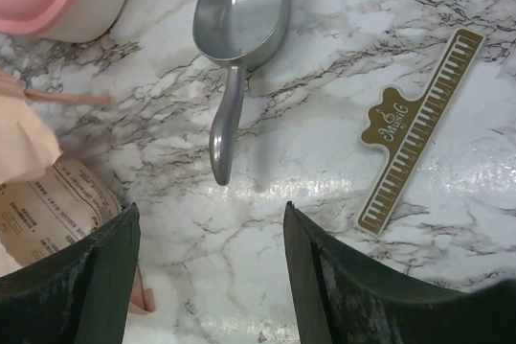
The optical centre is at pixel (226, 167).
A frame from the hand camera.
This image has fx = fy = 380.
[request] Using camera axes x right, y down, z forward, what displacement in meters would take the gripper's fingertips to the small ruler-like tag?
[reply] [0.127, -0.050, 0.108]
